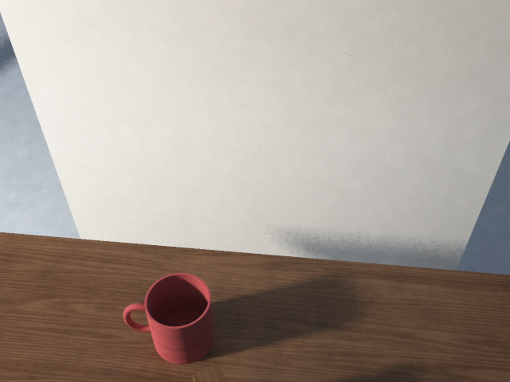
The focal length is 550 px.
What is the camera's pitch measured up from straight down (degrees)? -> 45
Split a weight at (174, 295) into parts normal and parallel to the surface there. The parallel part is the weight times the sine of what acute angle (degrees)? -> 90
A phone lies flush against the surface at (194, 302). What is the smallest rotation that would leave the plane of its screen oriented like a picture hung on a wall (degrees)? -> 0
